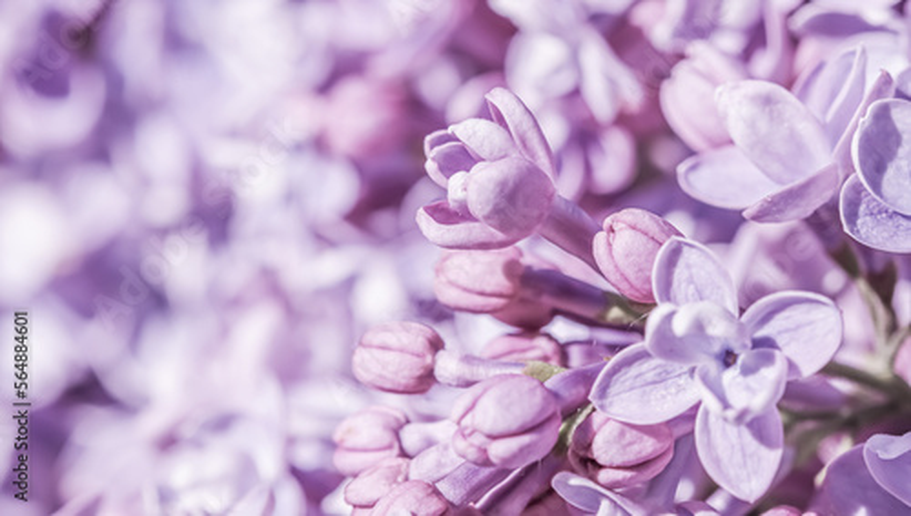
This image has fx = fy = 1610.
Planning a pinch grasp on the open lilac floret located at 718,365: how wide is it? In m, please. ~0.019 meters
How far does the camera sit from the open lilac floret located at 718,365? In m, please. ~0.114 meters
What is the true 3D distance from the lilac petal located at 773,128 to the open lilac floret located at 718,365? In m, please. ~0.020 meters
